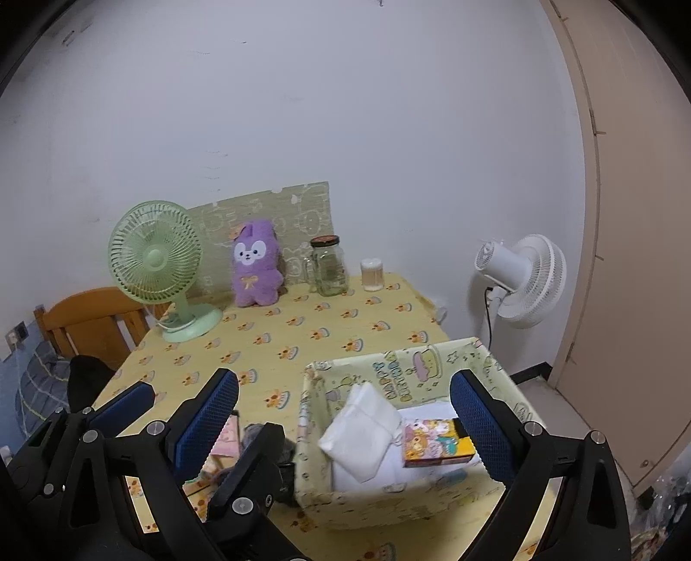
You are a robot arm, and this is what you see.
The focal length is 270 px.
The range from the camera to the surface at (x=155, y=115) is 50.1 centimeters.
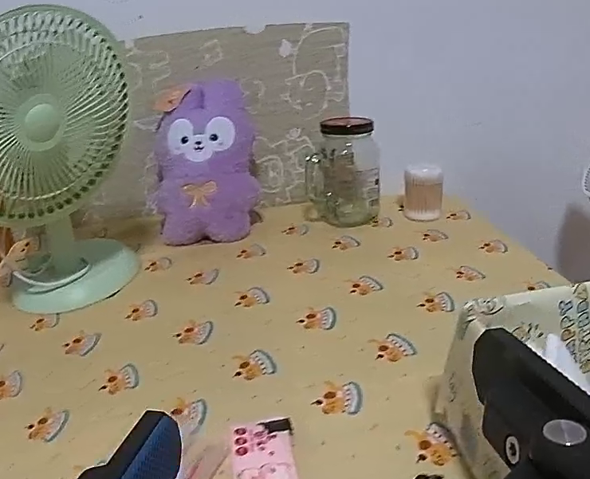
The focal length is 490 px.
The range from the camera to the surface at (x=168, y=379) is 38.6 centimeters.
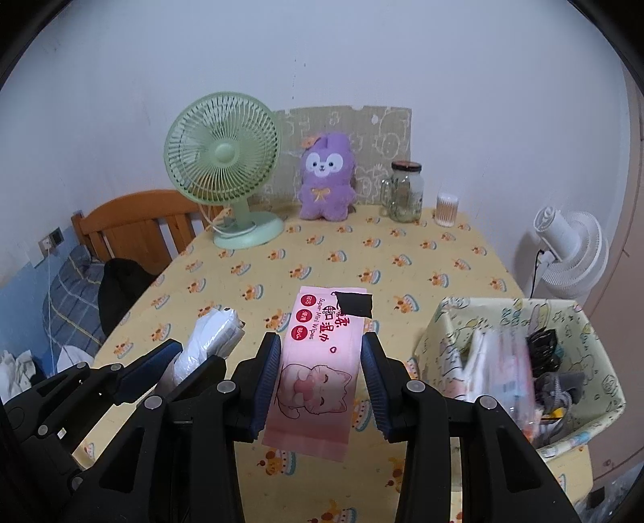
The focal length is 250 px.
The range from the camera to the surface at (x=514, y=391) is 13.3 centimeters.
